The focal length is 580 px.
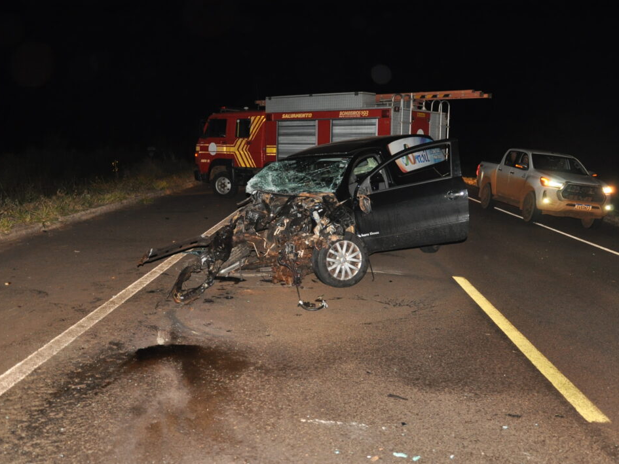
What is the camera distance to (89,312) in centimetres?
603

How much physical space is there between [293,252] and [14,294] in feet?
10.6

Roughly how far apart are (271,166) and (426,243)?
2.48m

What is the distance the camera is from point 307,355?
4884 mm

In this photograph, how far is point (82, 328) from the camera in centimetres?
551

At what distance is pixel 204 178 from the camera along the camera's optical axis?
61.8ft

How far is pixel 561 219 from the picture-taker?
14.7 meters

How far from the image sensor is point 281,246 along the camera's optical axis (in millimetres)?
6970

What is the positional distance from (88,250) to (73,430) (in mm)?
6294

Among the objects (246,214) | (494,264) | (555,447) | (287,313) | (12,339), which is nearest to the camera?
(555,447)

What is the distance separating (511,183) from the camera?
46.5 feet

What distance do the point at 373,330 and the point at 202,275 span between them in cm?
294

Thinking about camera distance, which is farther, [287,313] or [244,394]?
[287,313]

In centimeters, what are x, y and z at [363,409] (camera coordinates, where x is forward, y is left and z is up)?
(388, -36, -119)

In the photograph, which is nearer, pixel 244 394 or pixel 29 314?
pixel 244 394

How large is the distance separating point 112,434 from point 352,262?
4.14m

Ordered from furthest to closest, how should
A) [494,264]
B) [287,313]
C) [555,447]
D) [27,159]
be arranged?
1. [27,159]
2. [494,264]
3. [287,313]
4. [555,447]

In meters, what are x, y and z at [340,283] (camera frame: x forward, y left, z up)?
(7.14, -0.38, -0.64)

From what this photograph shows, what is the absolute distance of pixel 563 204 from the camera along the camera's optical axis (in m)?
12.5

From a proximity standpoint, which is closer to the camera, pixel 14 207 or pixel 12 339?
pixel 12 339

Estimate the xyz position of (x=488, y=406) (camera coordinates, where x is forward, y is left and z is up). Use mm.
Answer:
(3950, -1225, -1193)

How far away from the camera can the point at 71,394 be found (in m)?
4.06

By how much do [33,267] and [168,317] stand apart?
10.9 feet
